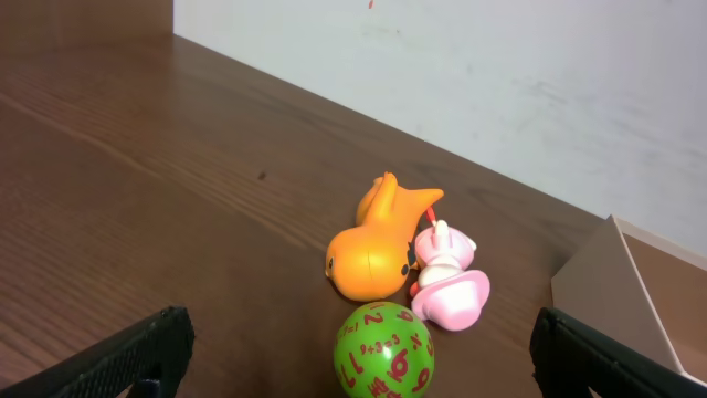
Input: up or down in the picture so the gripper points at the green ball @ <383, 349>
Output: Shift down.
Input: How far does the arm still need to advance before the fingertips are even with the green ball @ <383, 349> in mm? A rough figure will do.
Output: 82 millimeters ahead.
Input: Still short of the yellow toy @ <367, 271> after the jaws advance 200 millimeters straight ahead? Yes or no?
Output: No
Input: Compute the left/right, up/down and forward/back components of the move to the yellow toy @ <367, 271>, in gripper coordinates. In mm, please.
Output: You'd move 8 millimeters right, 98 millimeters down and 152 millimeters forward.
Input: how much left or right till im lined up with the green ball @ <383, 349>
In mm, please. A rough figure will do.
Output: 17 millimeters right or so.
